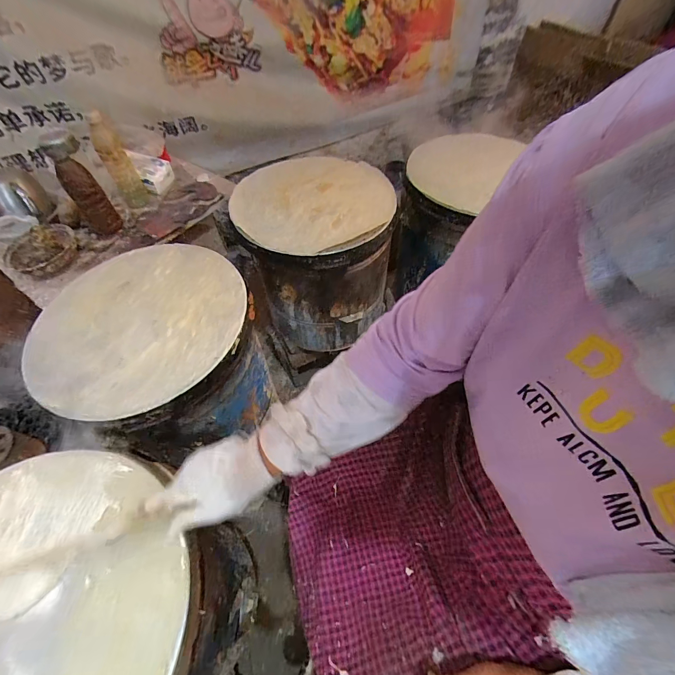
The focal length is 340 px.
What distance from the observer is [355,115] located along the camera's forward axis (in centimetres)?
123.1

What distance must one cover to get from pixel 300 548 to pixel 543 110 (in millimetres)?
1542

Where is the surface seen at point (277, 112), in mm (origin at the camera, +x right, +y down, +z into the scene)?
(-196, -735, 1107)

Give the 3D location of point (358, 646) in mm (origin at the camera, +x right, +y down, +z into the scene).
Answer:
(29, 426, 466)

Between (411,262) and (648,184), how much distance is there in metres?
0.85

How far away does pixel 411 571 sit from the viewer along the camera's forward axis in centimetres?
51.1

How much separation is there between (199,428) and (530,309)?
1.952 ft

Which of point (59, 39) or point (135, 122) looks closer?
point (59, 39)

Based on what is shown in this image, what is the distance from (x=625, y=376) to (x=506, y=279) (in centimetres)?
9.4

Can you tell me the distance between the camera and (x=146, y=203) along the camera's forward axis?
2.935 ft

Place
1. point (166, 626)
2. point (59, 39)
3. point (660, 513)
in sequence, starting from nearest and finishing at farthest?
point (660, 513)
point (166, 626)
point (59, 39)

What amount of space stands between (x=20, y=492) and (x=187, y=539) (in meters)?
0.23

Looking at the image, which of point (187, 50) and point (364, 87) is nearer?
point (187, 50)

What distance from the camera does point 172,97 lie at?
0.97m

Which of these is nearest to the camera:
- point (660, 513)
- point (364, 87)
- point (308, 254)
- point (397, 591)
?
point (660, 513)

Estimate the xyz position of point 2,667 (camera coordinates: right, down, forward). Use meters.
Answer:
(-0.344, 0.339, 0.348)

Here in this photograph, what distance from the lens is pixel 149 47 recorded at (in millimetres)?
885

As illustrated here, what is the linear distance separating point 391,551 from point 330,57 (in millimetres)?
1324

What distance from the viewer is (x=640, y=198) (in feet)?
0.53

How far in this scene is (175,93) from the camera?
96.6cm

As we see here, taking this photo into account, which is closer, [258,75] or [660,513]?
[660,513]

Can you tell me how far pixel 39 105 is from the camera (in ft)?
2.89

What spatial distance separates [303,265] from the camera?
0.72 m
